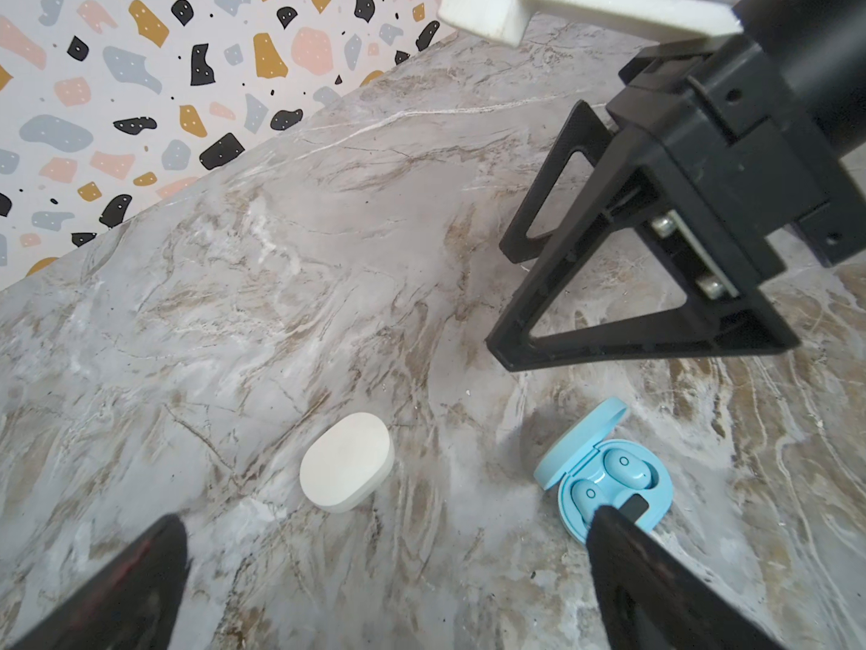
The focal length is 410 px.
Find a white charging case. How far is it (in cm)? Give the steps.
Location: (346, 463)
Edges: (322, 435), (373, 490)
Span in pixels = √((373 − 322)² + (490 − 435)²) = 75 px
Physical span ≈ 4.3 cm
Distance from the camera = focal length × physical span ÷ span in pixels = 410 × 4.3 ÷ 75 = 23.5 cm
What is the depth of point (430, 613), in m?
0.21
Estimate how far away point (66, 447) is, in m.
0.32
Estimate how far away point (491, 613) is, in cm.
20.4
